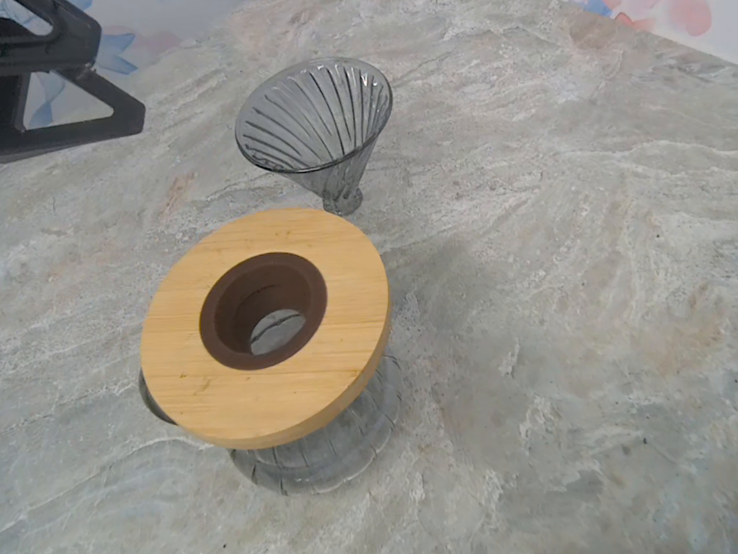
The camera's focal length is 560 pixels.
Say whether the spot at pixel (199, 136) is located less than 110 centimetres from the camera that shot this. Yes
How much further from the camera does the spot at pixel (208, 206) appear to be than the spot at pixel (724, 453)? 19.0 centimetres
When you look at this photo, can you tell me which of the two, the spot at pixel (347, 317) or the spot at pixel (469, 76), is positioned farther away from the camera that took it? The spot at pixel (469, 76)
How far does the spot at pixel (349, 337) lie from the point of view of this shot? 24.6 centimetres
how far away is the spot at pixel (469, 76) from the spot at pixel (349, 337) 34.1 centimetres
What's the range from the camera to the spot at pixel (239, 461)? 31.0 centimetres
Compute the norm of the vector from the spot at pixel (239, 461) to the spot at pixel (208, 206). 23.2 centimetres
